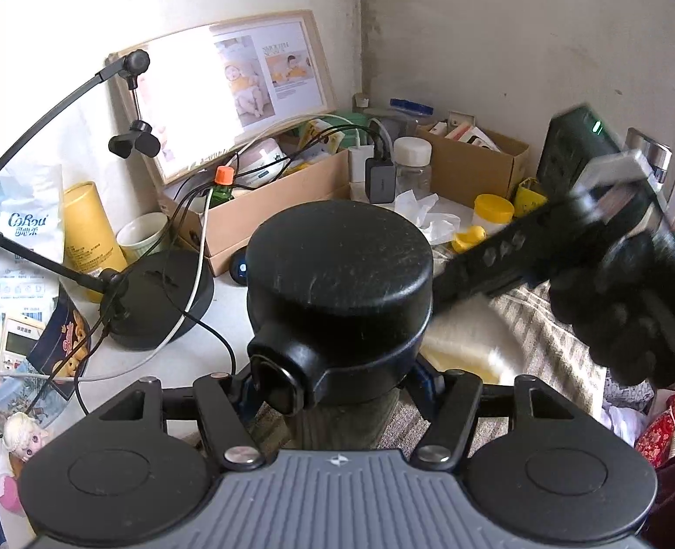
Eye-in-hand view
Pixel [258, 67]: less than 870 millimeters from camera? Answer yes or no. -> Yes.
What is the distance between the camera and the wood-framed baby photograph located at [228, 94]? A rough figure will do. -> Approx. 435 millimeters.
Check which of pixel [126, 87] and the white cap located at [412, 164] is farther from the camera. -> The white cap located at [412, 164].
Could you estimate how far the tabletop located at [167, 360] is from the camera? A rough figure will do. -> Approx. 306 millimeters.
